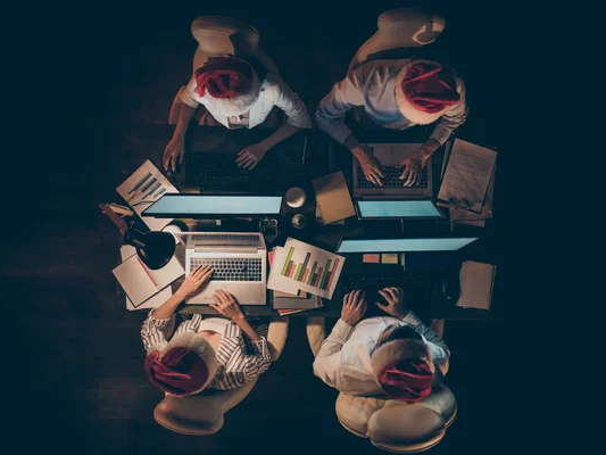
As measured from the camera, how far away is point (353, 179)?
2252mm

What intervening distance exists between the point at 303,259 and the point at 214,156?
0.80 metres

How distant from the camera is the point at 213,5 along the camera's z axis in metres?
3.11

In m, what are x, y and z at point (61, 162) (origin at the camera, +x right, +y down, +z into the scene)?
(-1.87, -0.51, 3.09)

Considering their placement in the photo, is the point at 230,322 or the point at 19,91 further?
the point at 19,91

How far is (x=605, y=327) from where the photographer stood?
3.04 meters

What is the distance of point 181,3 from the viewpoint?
3.13 meters

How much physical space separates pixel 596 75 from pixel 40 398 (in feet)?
16.8

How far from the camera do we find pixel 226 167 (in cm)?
228

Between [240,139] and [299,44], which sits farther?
[299,44]

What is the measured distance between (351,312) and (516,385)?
1754 millimetres

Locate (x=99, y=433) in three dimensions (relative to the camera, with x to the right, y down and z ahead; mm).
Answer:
(-1574, 1600, 3076)

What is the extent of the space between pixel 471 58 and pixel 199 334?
2.87m

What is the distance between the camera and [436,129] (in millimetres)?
2194

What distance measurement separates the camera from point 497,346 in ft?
9.82

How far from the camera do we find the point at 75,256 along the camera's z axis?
10.1 ft

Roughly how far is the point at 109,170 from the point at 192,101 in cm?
121

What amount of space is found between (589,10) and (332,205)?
285 centimetres

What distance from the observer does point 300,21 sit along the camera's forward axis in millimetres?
3091

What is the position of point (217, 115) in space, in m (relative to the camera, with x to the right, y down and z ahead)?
(-0.47, -0.62, 2.18)

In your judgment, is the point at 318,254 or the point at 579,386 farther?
the point at 579,386
